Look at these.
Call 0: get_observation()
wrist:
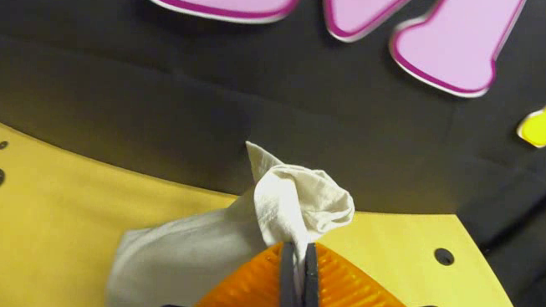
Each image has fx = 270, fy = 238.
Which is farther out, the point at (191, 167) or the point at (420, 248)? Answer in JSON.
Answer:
{"result": "point at (420, 248)"}
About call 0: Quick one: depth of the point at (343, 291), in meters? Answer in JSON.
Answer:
{"result_m": 0.088}
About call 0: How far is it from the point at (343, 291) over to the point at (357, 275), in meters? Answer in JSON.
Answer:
{"result_m": 0.014}
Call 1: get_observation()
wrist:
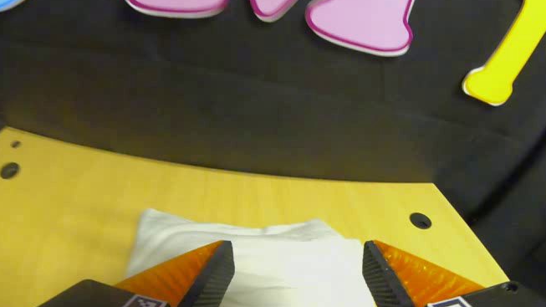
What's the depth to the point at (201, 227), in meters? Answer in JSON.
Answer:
{"result_m": 0.384}
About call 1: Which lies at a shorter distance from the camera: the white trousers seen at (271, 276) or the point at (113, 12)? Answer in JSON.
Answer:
{"result": "point at (113, 12)"}
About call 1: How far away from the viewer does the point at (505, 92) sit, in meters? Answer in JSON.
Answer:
{"result_m": 0.333}
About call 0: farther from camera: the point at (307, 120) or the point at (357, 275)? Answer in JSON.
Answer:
{"result": "point at (307, 120)"}
